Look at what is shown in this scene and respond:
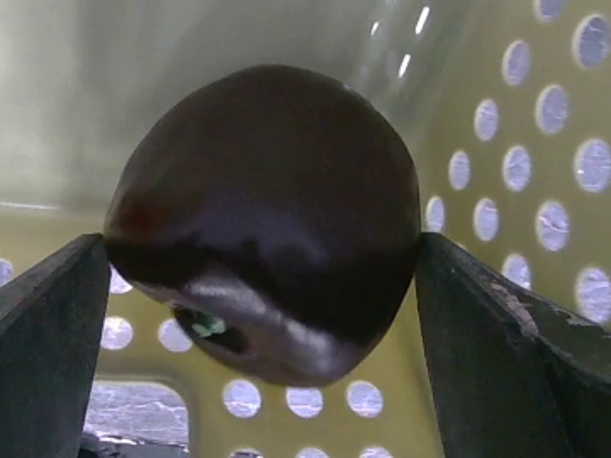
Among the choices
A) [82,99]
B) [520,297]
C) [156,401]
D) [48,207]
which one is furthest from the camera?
[156,401]

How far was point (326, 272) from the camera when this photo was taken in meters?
0.124

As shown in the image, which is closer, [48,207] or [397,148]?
[397,148]

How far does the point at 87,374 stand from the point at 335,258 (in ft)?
0.174

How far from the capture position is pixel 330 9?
0.141 m

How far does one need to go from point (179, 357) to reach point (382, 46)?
8.6 centimetres

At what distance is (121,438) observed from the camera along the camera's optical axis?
0.267m

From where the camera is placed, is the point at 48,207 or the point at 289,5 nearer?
the point at 289,5

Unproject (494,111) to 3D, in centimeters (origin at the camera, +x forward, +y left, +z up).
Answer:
(14.1, -4.0, 2.5)

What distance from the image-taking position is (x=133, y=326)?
157mm

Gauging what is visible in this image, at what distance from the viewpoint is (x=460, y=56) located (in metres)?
0.154

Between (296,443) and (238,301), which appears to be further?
(296,443)

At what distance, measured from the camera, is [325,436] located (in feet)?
0.500

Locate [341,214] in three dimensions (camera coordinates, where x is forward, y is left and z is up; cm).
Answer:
(12.4, -0.7, 0.3)

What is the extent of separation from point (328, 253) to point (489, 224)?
0.041 m

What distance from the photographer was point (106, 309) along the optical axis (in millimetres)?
145

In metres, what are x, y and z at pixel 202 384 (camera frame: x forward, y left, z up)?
(0.153, 0.023, -0.035)

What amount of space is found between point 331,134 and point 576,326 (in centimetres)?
5.5

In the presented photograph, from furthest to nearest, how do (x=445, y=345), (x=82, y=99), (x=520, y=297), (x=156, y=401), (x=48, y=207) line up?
(x=156, y=401), (x=48, y=207), (x=82, y=99), (x=445, y=345), (x=520, y=297)

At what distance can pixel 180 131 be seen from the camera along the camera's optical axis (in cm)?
12.8

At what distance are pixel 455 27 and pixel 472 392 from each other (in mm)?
83

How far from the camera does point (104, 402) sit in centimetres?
24.7

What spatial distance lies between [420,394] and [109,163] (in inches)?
3.71
